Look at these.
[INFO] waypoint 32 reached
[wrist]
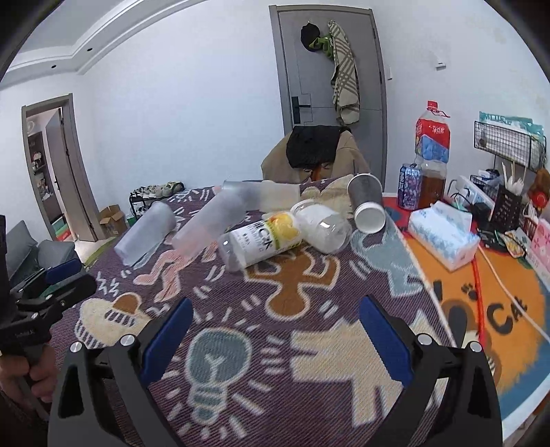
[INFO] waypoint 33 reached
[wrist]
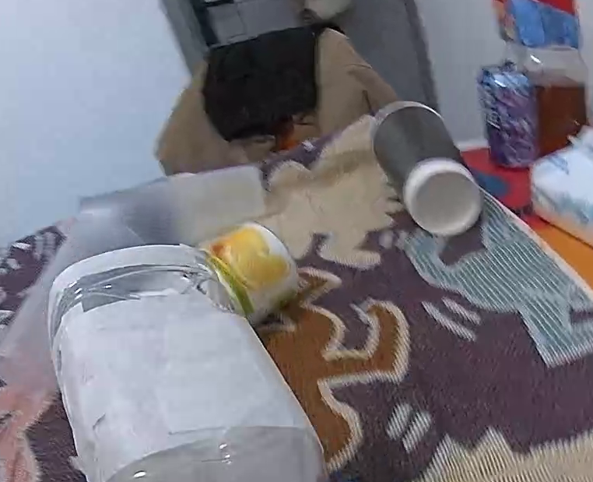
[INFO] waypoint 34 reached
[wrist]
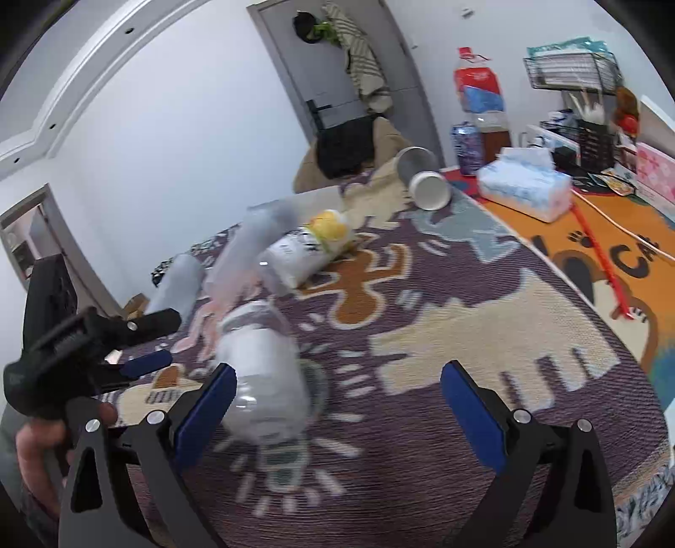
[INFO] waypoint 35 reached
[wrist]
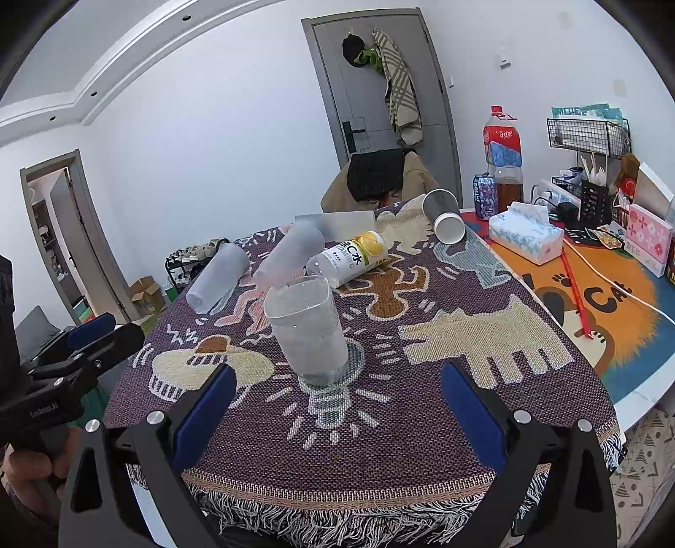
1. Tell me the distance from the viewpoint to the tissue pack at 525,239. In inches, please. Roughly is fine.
About 14 in
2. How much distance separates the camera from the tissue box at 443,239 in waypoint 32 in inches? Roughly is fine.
About 11 in
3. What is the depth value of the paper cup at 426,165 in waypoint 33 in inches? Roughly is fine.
About 15 in
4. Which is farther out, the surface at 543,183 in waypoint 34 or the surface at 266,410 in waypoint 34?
The surface at 543,183 in waypoint 34
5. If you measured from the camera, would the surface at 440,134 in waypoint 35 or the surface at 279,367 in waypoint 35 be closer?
The surface at 279,367 in waypoint 35
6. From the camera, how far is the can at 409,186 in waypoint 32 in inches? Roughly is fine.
About 17 in
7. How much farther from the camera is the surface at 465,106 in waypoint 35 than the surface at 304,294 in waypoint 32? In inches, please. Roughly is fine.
36 in
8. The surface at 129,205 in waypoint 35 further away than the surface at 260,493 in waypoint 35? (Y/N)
Y
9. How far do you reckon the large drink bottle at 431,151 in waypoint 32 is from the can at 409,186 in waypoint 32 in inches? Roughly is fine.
About 5 in
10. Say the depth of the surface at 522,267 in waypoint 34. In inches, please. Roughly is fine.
About 8 in
